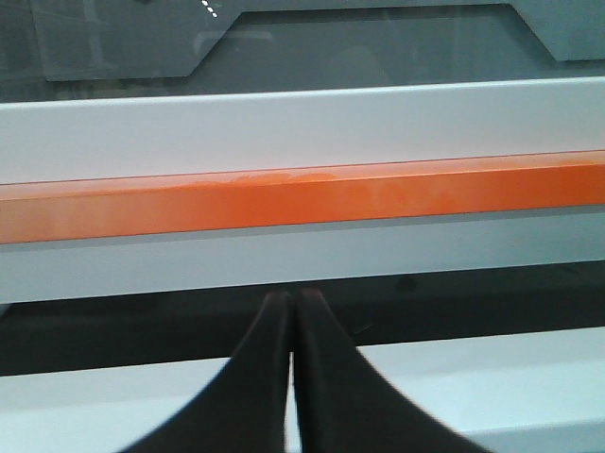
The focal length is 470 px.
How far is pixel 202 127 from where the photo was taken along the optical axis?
221mm

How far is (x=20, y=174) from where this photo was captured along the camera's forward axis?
8.68 inches

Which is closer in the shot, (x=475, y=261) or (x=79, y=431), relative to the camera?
(x=79, y=431)

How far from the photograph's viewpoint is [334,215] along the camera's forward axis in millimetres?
215

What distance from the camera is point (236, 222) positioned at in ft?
0.693

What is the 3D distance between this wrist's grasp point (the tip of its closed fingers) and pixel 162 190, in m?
0.109

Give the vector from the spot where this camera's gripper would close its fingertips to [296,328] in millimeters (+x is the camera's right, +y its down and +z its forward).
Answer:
(1, -5, -23)

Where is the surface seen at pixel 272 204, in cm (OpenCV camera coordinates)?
(-0.9, -0.2, 21.2)

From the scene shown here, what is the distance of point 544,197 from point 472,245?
0.138 feet

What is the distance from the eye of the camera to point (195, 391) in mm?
238

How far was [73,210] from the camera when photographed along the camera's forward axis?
0.671ft

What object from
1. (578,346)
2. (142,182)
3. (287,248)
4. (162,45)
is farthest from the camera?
(162,45)

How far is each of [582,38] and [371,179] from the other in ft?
3.134

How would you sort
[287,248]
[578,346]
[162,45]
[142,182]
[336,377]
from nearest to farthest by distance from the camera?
[336,377] < [142,182] < [287,248] < [578,346] < [162,45]

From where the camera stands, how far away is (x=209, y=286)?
244 millimetres

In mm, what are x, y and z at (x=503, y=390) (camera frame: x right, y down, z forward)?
(105, 91, 235)

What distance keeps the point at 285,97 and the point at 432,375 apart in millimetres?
160

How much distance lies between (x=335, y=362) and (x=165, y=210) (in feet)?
0.469

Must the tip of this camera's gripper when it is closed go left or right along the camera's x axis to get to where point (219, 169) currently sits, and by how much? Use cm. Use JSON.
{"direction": "left", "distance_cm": 3.6}

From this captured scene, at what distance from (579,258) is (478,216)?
72mm

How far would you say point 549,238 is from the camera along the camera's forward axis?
0.806 ft

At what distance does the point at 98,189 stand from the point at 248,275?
84 mm

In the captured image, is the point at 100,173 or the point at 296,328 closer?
the point at 296,328

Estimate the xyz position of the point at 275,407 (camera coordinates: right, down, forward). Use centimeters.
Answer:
(-0.2, 2.9, 6.9)

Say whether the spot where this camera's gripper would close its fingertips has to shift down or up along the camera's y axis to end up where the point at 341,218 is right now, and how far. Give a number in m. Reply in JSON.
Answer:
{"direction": "up", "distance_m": 0.025}

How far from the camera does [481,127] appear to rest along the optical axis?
0.768 feet

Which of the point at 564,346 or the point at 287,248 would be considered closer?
the point at 287,248
